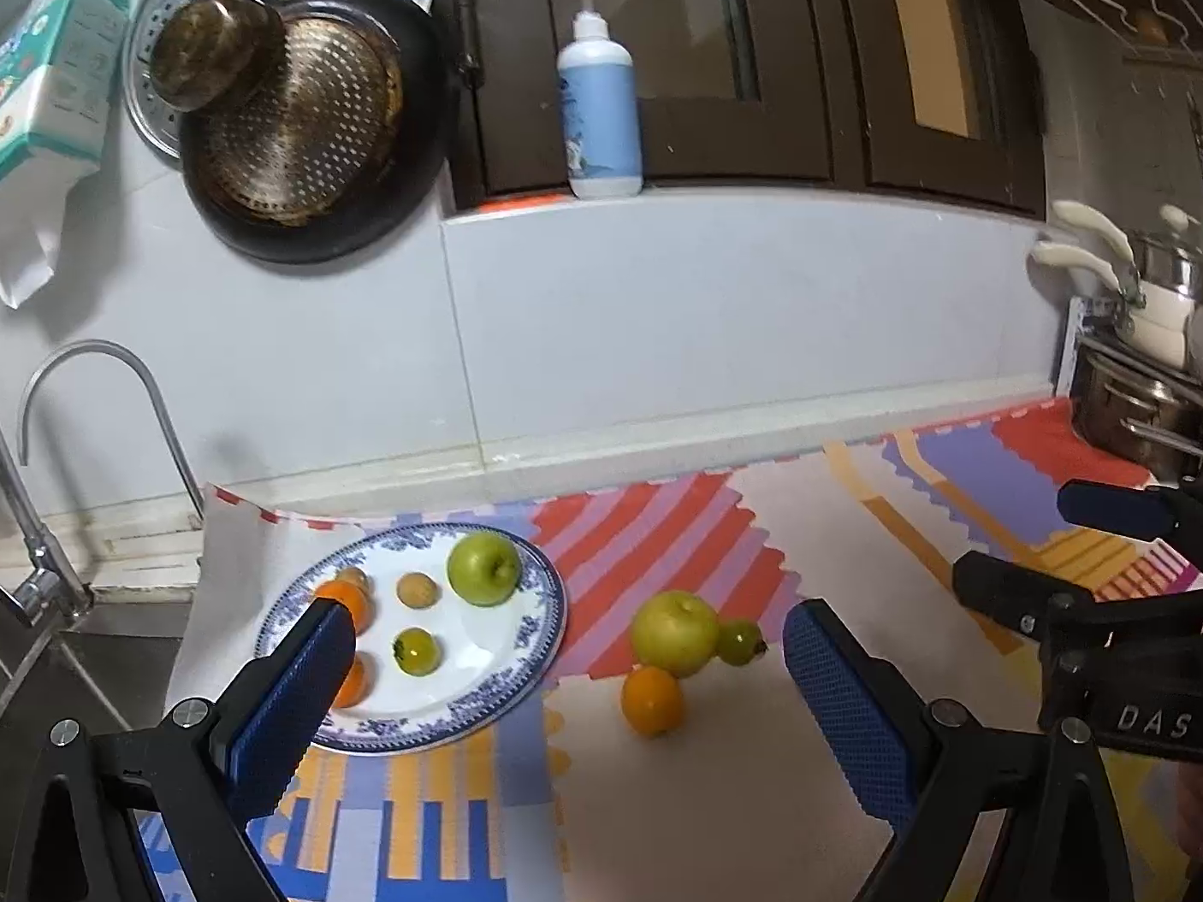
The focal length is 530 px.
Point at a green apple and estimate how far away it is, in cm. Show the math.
Location: (482, 566)
Edge pixels: (463, 602), (505, 536)
Size in pixels = sqrt((505 - 463)**2 + (602 - 536)**2) = 78 px
Physical size ~ 5.2 cm
Depth = focal length * physical size / size in pixels = 530 * 5.2 / 78 = 35.3 cm
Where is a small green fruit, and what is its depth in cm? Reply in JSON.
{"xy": [415, 650], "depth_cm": 28.6}
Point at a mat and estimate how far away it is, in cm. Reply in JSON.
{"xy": [660, 813], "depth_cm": 20.3}
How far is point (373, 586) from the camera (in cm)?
37.4
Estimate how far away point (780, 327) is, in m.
0.42
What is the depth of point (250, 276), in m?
0.35
